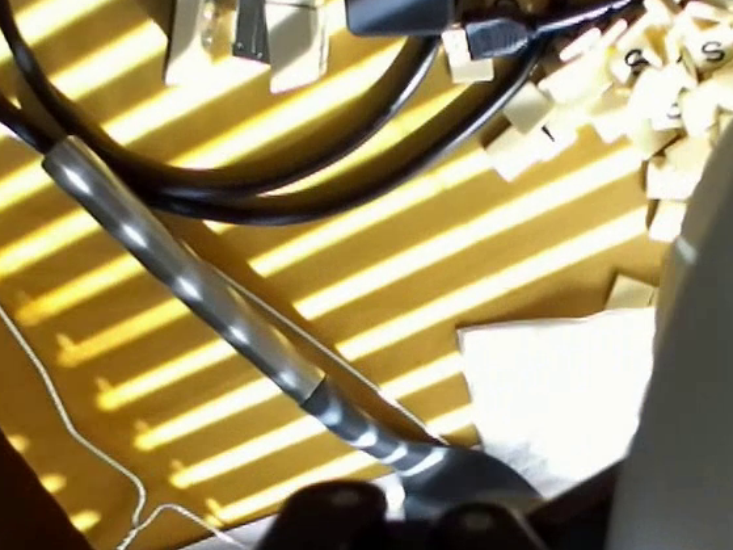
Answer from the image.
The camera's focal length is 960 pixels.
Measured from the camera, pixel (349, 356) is 48.9 centimeters away.
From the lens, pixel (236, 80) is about 45.6 centimeters away.
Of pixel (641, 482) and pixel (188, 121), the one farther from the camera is pixel (188, 121).
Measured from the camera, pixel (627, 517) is 11.0 centimeters away.
